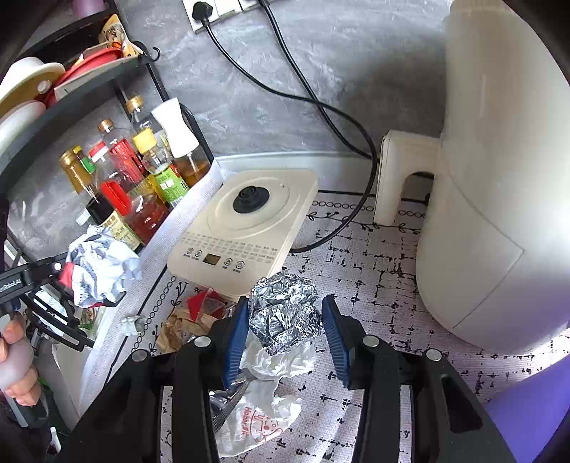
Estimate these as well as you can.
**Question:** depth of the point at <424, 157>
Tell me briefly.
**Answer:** 148 millimetres.

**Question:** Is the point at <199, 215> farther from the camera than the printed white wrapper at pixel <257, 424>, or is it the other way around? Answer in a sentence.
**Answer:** The point at <199, 215> is further.

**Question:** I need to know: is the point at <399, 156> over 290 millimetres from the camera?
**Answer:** No

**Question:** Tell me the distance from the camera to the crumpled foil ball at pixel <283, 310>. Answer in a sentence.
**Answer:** It's roughly 125 millimetres from the lens.

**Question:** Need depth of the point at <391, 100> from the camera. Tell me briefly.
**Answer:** 207 millimetres, roughly.

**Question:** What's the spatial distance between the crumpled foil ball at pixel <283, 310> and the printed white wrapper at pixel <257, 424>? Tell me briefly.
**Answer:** Around 124 millimetres.

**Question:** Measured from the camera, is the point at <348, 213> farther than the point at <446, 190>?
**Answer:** Yes

